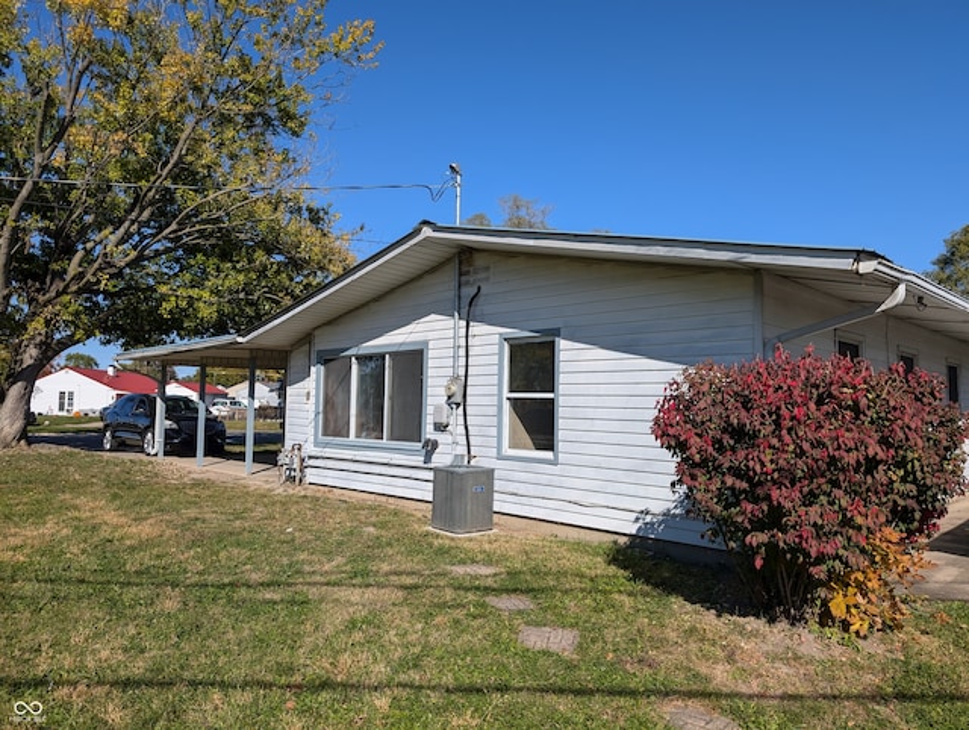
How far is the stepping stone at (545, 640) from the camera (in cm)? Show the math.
Opposite edges: (518, 637), (578, 643)
True size ≈ 39.7 cm
Size in the image = √((578 − 518)² + (643 − 637)²) = 60 px
Focal length ≈ 690 px
Depth = focal length × true size ÷ size in the image = 690 × 39.7 ÷ 60 = 456.6 cm
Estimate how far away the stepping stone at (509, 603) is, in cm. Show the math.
Opposite edges: (487, 603), (532, 603)
True size ≈ 34.7 cm
Size in the image = 532 − 487 = 45 px
Depth = focal length × true size ÷ size in the image = 690 × 34.7 ÷ 45 = 532.1 cm
